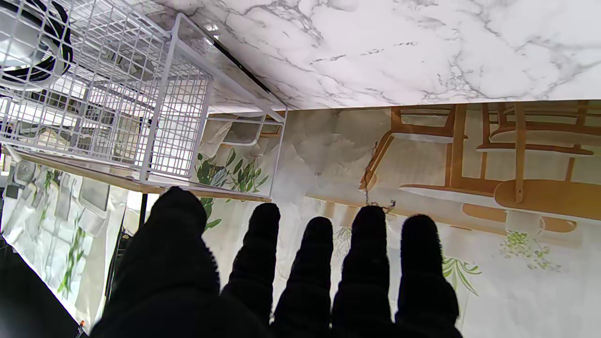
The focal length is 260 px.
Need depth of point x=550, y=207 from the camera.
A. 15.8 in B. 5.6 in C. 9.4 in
A.
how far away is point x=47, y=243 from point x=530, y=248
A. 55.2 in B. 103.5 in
B.
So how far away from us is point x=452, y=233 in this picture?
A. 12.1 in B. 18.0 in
B.
